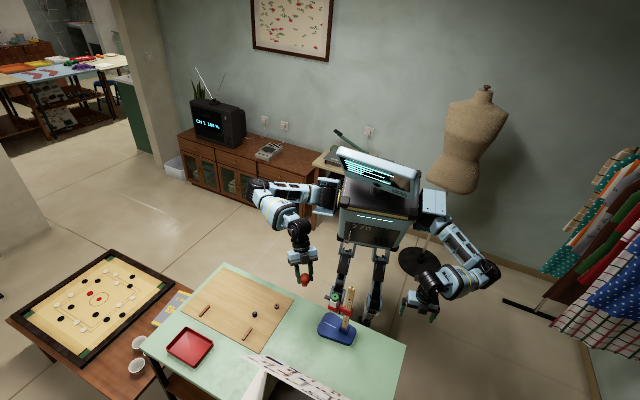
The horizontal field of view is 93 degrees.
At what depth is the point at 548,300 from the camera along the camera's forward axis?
249.3 cm

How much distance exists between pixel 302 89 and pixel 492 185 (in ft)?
5.97

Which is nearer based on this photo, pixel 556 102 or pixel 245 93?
pixel 556 102

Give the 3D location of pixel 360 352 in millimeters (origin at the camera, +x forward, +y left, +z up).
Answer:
(1258, -169, -635)

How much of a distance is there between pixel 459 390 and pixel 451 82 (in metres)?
2.07

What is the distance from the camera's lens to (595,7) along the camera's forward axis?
1.71 metres

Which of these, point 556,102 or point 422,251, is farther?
point 422,251

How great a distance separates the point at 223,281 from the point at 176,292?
1.635 feet

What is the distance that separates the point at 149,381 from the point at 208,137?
2.16 m

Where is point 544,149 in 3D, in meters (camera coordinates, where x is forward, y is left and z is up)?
(2.166, -1.611, 0.362)

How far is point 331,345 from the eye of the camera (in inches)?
50.12

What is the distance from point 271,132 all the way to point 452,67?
5.825 ft

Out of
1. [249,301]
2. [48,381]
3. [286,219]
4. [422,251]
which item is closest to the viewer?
[286,219]

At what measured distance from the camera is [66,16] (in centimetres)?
729.7

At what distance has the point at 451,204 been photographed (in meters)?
2.69

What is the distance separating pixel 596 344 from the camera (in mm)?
1585

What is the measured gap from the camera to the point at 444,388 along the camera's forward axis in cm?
188.3

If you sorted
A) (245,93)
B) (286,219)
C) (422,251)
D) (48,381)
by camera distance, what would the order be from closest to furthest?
(286,219), (48,381), (422,251), (245,93)

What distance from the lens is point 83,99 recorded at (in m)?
4.27

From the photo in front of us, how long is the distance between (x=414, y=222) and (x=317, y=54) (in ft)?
5.84

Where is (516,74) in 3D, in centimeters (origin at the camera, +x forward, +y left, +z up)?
(201.6, -131.2, 83.8)

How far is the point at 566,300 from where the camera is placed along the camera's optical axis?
1.79m

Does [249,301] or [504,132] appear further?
[504,132]
